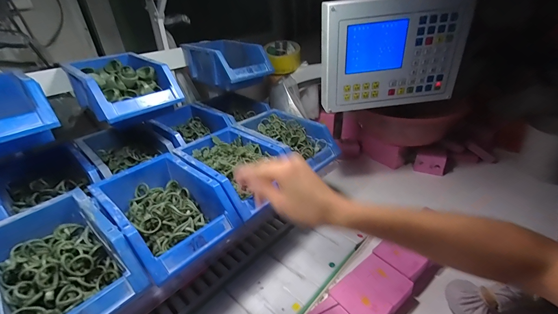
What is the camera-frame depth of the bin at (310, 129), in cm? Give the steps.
Edge pixels: (249, 117), (338, 158)
Actual size parallel to the image plane ~ 18.9 cm
Size in the image = sqrt((338 - 249)**2 + (158 - 117)**2) = 98 px
Focal length ~ 270 px
Distance from the camera = focal length * actual size / size in the image = 270 * 18.9 / 98 = 52.1 cm
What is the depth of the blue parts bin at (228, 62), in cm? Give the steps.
Edge pixels: (187, 68), (270, 61)
Actual size parallel to the image plane ~ 18.7 cm
Size in the image = sqrt((270 - 187)**2 + (68 - 61)**2) = 83 px
Distance from the camera = focal length * actual size / size in the image = 270 * 18.7 / 83 = 60.8 cm
